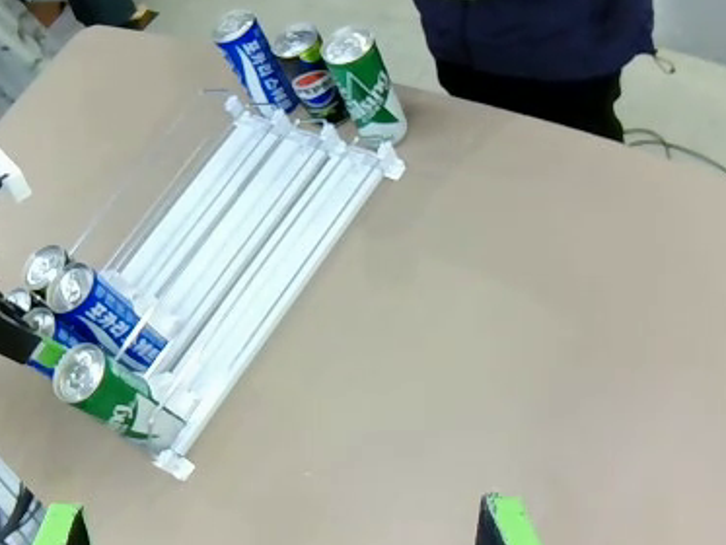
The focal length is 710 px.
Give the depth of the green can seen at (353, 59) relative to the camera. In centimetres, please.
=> 63.4 cm
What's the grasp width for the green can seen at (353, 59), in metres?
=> 0.048 m
